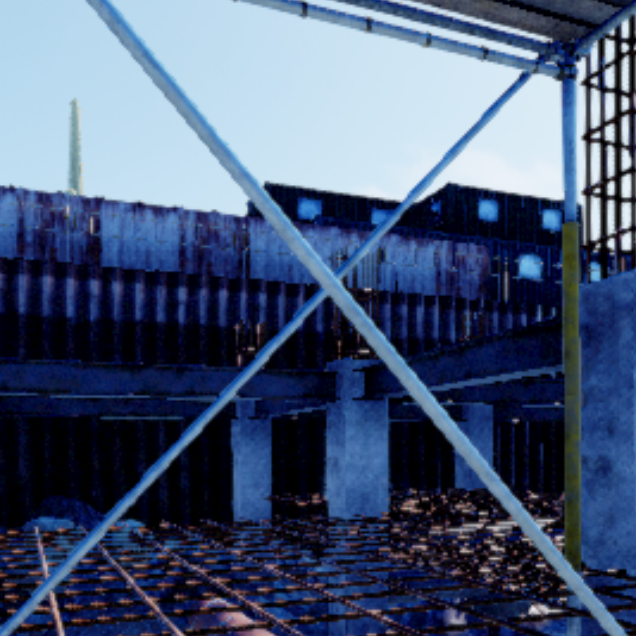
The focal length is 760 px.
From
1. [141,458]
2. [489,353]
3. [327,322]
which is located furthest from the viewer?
[327,322]

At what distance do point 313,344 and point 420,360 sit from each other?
1176 cm

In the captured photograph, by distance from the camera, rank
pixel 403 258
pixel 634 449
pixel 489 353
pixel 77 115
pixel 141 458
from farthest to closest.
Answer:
1. pixel 77 115
2. pixel 403 258
3. pixel 141 458
4. pixel 489 353
5. pixel 634 449

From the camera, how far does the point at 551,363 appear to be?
20.4 ft

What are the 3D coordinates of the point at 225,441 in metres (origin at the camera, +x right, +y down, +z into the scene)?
(-2.25, 3.17, 18.70)

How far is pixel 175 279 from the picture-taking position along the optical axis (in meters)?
19.1

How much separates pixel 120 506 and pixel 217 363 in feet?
51.5

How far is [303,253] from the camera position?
2204 millimetres

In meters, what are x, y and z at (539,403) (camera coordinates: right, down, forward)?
(3.22, 1.29, 10.80)

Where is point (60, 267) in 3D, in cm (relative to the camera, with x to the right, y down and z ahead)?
(-578, -94, 1824)

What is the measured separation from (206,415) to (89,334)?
49.9 ft

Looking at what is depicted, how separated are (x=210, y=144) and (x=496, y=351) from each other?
525 centimetres

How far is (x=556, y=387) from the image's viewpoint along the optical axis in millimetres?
11133

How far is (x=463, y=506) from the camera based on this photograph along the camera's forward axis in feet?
36.1

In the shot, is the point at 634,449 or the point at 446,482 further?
the point at 446,482

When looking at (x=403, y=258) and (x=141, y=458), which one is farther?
(x=403, y=258)

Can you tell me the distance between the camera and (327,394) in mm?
9825

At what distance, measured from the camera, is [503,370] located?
6.85 m

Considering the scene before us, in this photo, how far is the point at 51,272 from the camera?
713 inches

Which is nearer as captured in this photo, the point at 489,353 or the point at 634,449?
the point at 634,449

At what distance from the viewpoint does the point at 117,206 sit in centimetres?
2136

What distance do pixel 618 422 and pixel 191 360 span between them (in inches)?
583

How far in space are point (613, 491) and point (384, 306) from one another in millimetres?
15969
